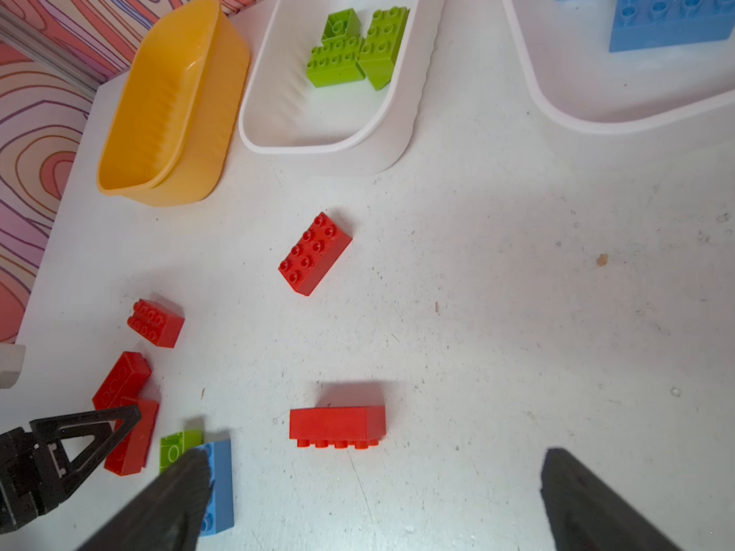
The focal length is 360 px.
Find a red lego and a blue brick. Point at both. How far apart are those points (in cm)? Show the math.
Red lego: pixel (325, 242), depth ≈ 30.9 cm
Blue brick: pixel (685, 10), depth ≈ 22.0 cm
Offset in the image plane ≈ 26.5 cm
Depth offset = 30.9 - 22.0 = 8.9 cm
Distance = √(offset in the image plane² + depth offset²) = √(26.5² + 8.9²) = 28.0 cm
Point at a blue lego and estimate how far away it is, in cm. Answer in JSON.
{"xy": [218, 520], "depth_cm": 28.7}
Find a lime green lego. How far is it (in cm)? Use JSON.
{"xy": [378, 53], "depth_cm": 30.5}
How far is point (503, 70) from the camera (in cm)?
29.5
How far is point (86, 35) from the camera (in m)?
0.635
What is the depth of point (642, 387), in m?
0.201
